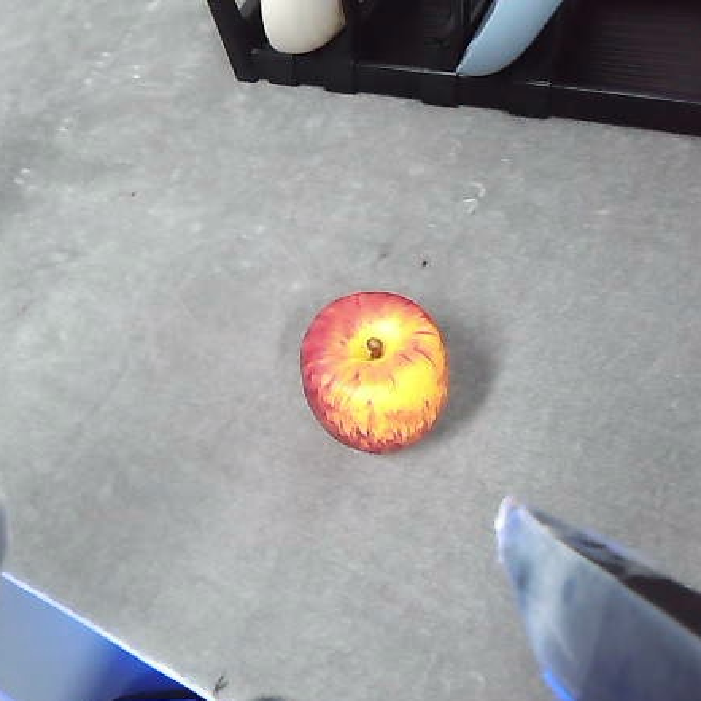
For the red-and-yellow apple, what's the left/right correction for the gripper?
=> Roughly 5.2 centimeters to the right for the red-and-yellow apple.
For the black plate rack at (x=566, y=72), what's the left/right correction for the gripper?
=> Roughly 18.4 centimeters to the right for the black plate rack.
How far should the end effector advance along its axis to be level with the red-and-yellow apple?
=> Around 18.0 centimeters forward.
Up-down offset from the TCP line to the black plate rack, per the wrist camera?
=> Shift 8.8 centimeters up to line up.
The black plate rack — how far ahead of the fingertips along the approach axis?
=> It's 35.1 centimeters.
